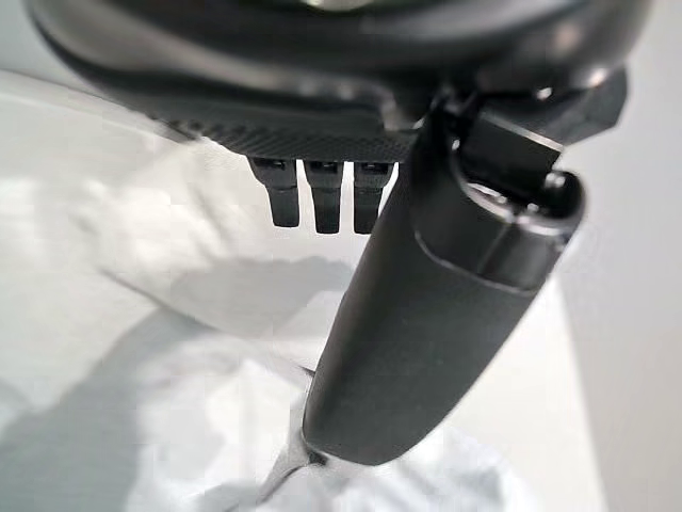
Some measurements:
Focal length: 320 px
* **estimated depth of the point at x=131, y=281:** 26.7 cm.
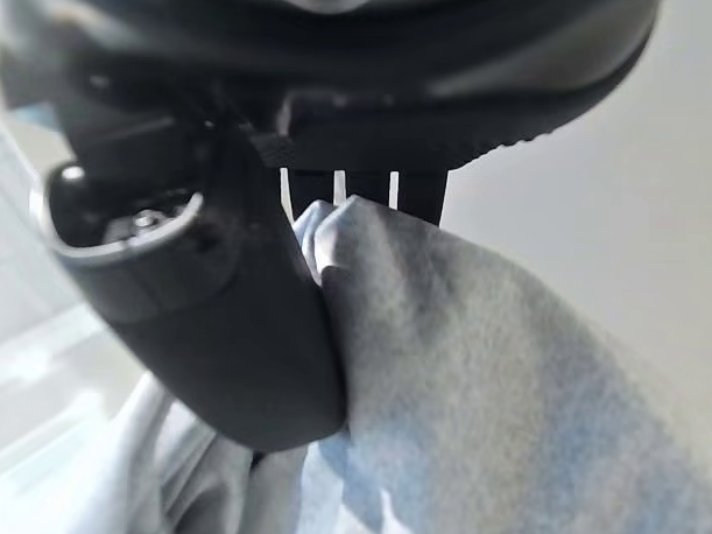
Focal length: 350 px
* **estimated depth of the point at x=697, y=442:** 7.2 cm.
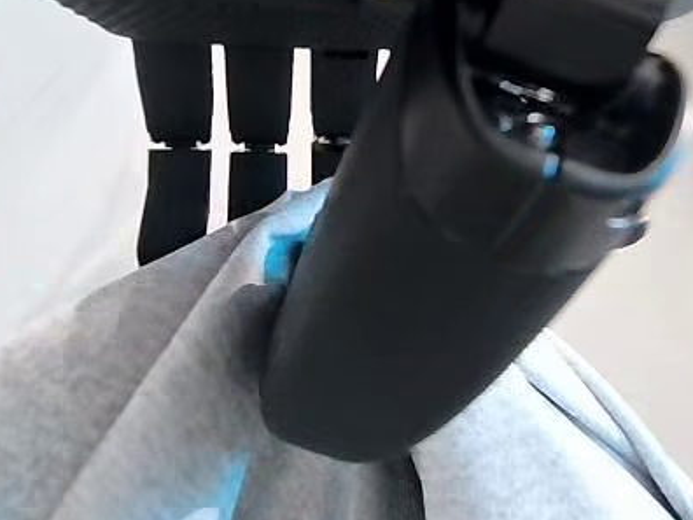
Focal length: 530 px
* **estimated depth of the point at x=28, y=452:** 8.0 cm.
